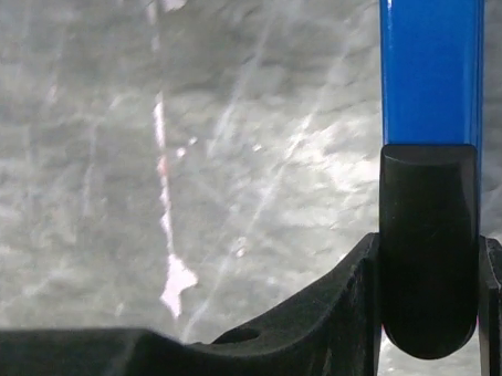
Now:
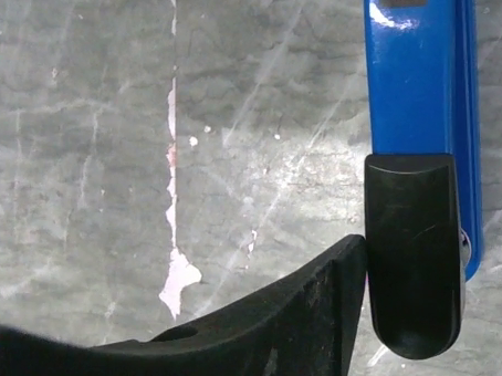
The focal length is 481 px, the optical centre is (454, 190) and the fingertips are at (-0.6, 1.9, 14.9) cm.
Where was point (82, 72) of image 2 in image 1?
[77, 88]
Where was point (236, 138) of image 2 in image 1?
[219, 149]
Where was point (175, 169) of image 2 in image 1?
[167, 179]
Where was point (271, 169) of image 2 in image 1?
[254, 179]
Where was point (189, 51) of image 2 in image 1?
[171, 67]
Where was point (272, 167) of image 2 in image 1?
[255, 176]
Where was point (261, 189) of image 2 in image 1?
[246, 198]
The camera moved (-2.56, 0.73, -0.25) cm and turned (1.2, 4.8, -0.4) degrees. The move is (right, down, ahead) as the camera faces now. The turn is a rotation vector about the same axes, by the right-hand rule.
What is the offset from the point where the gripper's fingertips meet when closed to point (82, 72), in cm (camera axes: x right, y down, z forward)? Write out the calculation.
Match in image 1: (77, 88)
Lens distortion: small
Without the rotation = (77, 88) rotated by (-1.2, -4.8, 0.4) degrees = (10, 88)
Parallax in x = 10 - 82 = -72 px
Pixels from centre = 10 - 454 = -444 px
Depth = (focal length * move right - pixels from centre * move ahead) / parallax = (481 * (-2.56) - (-444) * (-0.25)) / (-72) = (-1231.36 - 111) / (-72) = -1342.36 / (-72) = 18.6 cm
Right of the camera ~ -14.6 cm
Down from the camera ~ -4.6 cm
Offset = (right, down, depth) - fingertips = (-14.6, -4.6, 18.6) - (-0.6, 1.9, 14.9) = (-14.0, -6.5, 3.7) cm
Is that point where the fingertips would close? no
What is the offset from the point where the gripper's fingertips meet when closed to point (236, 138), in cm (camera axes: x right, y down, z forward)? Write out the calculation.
Match in image 1: (219, 149)
Lens distortion: small
Without the rotation = (219, 149) rotated by (-1.2, -4.8, 0.4) degrees = (168, 156)
Parallax in x = 168 - 236 = -68 px
Pixels from centre = 168 - 454 = -286 px
Depth = (focal length * move right - pixels from centre * move ahead) / parallax = (481 * (-2.56) - (-286) * (-0.25)) / (-68) = (-1231.36 - 71.5) / (-68) = -1302.86 / (-68) = 19.2 cm
Right of the camera = (x - centre x) * depth / focal length = (236 - 454) * 19.2 / 481 = -8.7 cm
Down from the camera = (y - centre y) * depth / focal length = (138 - 190) * 19.2 / 481 = -2.1 cm
Offset = (right, down, depth) - fingertips = (-8.7, -2.1, 19.2) - (-0.6, 1.9, 14.9) = (-8.1, -4.0, 4.3) cm
Is that point where the fingertips would close? no
